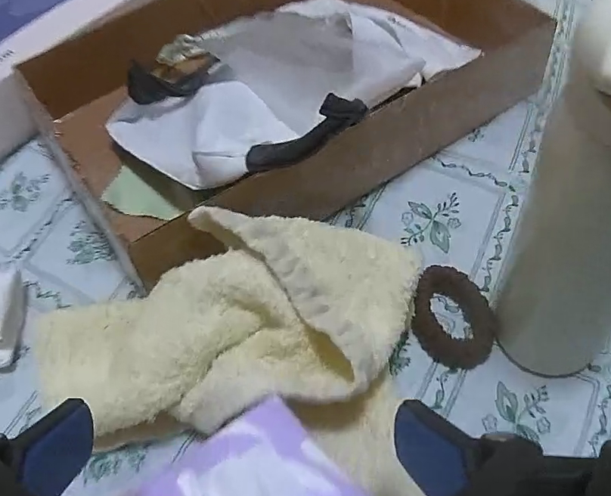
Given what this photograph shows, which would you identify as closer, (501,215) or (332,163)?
(332,163)

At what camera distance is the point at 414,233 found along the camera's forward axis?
32.5 centimetres

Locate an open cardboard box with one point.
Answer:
[450,110]

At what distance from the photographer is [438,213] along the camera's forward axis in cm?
33.2

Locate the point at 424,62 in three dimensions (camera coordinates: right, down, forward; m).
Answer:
(0.078, -0.119, 0.344)

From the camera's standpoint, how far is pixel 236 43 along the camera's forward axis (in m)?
0.380

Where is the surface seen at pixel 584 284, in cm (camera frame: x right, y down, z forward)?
(11.2, 1.3, 20.6)

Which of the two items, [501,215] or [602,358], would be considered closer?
[602,358]

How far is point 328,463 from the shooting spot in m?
0.185

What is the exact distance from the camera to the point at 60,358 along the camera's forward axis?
0.253m

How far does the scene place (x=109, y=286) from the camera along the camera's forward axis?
1.004 ft

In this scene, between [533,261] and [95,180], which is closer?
[533,261]

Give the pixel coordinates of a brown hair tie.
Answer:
(454,314)

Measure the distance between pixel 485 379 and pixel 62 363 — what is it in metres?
0.209

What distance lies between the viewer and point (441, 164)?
354 millimetres

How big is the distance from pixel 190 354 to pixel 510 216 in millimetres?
209

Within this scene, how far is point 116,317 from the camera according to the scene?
0.266 meters

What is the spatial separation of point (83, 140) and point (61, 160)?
0.064m

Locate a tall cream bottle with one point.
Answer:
(609, 171)

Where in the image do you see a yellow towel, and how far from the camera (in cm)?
[261, 322], 23.5 cm
